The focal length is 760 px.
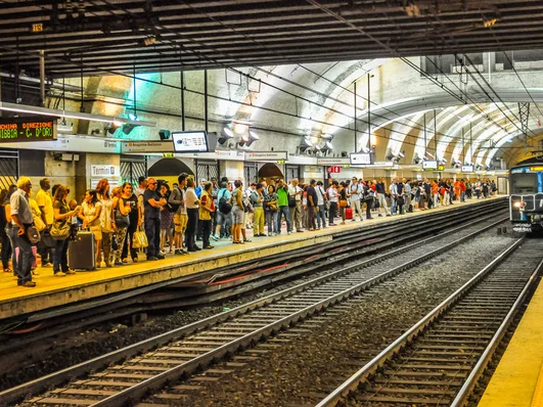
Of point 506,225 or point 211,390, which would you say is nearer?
point 211,390

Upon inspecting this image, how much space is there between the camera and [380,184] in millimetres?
31429

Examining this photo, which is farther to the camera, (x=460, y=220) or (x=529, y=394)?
(x=460, y=220)

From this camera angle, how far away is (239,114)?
27.1 metres

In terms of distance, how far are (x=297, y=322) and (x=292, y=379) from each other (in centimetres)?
353

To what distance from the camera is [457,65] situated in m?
35.9

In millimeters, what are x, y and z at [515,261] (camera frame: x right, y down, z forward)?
(6435, 1521, 20122)

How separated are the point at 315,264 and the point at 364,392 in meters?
11.5

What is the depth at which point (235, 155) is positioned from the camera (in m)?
24.8

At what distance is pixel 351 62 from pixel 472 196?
40.8 meters

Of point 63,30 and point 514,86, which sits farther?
point 514,86

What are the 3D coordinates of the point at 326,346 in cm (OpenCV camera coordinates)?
(71, 184, 984)

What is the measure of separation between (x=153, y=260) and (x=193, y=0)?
5.13 meters

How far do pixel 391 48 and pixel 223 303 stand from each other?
5905mm

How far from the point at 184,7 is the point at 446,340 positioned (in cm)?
638

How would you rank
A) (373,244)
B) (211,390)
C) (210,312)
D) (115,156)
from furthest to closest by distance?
(373,244) > (115,156) > (210,312) > (211,390)

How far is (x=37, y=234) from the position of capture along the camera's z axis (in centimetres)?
1044

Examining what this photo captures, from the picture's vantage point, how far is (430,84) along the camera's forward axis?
3690 centimetres

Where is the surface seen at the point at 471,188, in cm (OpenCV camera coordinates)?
(1752, -130, 6677)

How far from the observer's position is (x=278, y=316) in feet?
39.7

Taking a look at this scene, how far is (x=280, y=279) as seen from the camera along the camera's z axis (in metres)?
16.7

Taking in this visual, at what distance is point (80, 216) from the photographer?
42.2 feet

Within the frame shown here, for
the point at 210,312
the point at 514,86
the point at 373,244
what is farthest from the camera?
the point at 514,86
